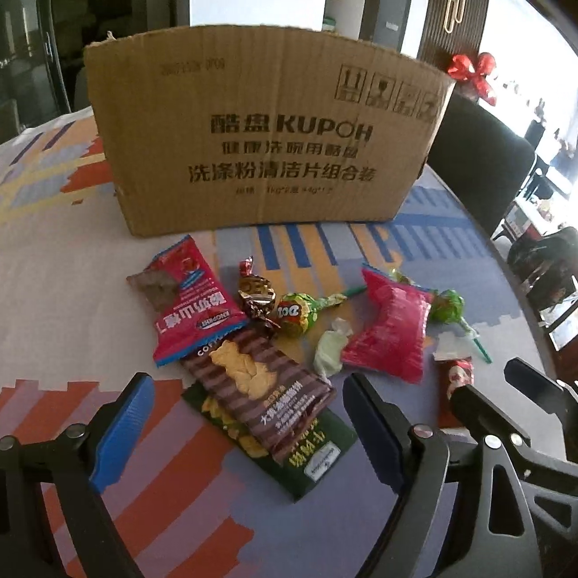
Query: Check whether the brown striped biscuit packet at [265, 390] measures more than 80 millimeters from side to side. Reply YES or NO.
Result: NO
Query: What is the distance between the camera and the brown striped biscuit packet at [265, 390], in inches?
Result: 5.0 inches
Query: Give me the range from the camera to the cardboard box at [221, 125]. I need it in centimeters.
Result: 13.1 centimeters
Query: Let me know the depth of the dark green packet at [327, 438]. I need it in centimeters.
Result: 12.2 centimeters
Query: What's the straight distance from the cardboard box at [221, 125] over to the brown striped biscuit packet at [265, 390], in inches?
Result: 5.7 inches
